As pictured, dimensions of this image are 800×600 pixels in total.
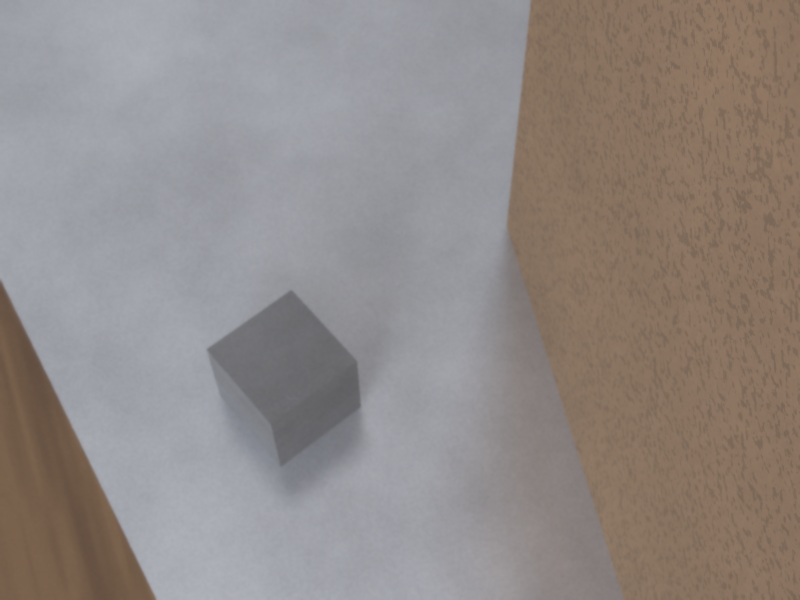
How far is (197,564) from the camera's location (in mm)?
303

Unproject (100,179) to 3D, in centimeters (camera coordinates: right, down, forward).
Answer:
(-8.1, -3.2, 35.6)

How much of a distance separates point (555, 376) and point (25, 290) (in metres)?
0.137

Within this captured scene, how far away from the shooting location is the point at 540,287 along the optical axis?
1.051ft

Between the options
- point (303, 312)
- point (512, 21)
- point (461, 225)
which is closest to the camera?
point (303, 312)

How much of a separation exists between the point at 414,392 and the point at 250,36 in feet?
0.403

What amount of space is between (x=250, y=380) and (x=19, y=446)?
64 mm

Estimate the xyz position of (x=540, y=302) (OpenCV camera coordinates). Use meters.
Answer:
(0.034, 0.001, 0.324)

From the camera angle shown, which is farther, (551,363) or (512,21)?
(512,21)

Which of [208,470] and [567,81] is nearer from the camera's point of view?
[567,81]

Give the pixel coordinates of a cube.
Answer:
[286,377]

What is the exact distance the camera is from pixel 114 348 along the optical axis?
1.085ft

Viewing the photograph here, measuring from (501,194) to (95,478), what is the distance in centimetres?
12.8

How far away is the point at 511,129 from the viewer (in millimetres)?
363

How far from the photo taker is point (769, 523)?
193 millimetres

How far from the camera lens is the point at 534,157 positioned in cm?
29.9

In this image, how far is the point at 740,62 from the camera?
6.69 inches

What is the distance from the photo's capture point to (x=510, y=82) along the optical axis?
1.218ft
